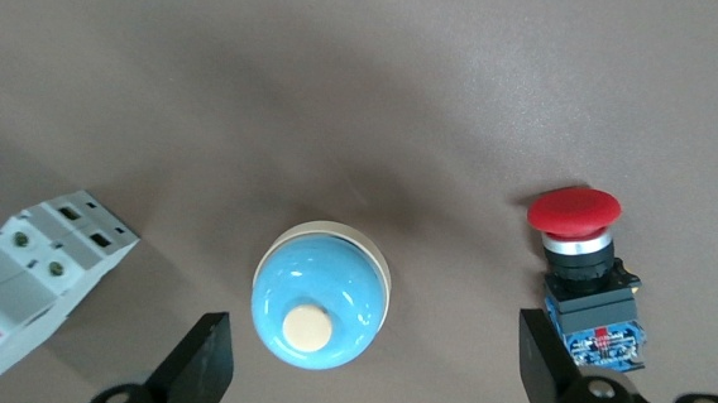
**Question:** Along the approach direction, how far is the white breaker at pixel (66, 240) past the fingertips? I need it in centimetres.
**Answer:** 3.7

**Question:** Sideways, where's the white breaker at pixel (66, 240) compared to the fingertips? I need it in centimetres. Count right as positive.
**Answer:** -12.8

**Question:** Do the fingers need to come up or go down in the wrist cam's view to aim at the white breaker at pixel (66, 240)?
**Answer:** up

